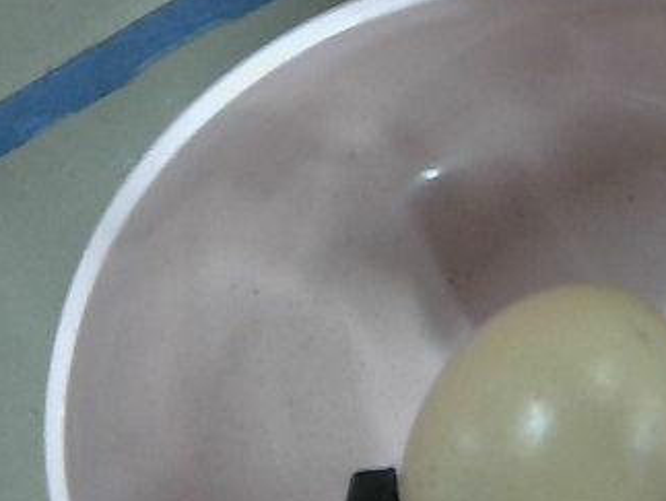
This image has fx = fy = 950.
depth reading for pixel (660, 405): 14.1 centimeters
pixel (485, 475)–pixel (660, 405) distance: 2.8 centimeters
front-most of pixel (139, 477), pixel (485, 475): pixel (485, 475)
